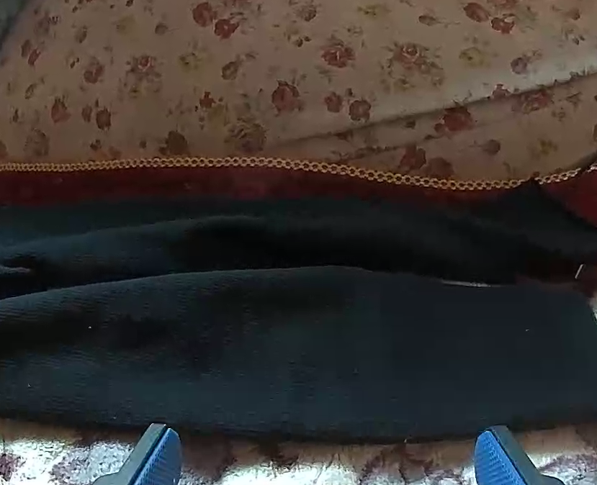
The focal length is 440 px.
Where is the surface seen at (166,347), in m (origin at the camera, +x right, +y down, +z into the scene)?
(-0.061, 0.047, 0.192)

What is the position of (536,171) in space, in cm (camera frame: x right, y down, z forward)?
(21.1, -7.1, 35.6)

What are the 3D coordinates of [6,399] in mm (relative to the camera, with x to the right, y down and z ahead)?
(-149, 72, 179)

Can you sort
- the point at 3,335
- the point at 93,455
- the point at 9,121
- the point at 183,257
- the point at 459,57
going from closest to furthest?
the point at 93,455 < the point at 3,335 < the point at 183,257 < the point at 459,57 < the point at 9,121

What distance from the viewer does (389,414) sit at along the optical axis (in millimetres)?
174

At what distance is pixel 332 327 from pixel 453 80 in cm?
26.8

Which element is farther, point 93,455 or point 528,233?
point 528,233

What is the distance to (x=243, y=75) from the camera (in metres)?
0.395

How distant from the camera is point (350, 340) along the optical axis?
0.201 metres

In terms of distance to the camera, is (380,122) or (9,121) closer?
(380,122)

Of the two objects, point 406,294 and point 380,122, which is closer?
point 406,294

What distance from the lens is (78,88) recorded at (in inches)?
16.95

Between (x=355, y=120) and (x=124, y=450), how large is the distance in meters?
0.314

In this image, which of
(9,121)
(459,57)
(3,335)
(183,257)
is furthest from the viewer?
(9,121)

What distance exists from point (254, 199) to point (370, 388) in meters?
0.227

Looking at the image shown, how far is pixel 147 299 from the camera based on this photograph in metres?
0.201

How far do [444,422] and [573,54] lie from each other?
0.359 m

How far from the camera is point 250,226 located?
26.3 cm

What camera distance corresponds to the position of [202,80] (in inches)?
15.83

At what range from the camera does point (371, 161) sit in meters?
0.388

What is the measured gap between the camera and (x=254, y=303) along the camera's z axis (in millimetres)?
209

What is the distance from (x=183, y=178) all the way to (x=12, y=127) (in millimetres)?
262

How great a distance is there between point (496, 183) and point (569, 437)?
0.252 metres
